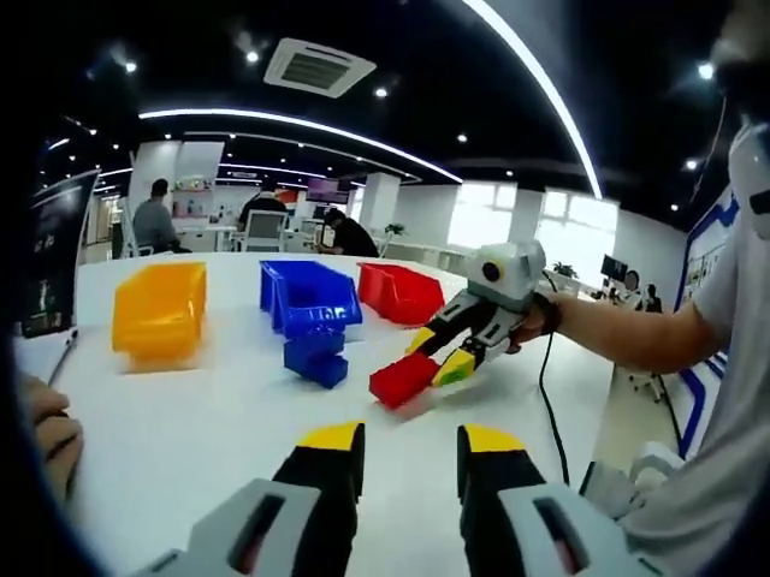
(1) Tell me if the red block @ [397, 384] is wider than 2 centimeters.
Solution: yes
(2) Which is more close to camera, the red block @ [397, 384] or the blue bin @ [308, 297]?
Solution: red block
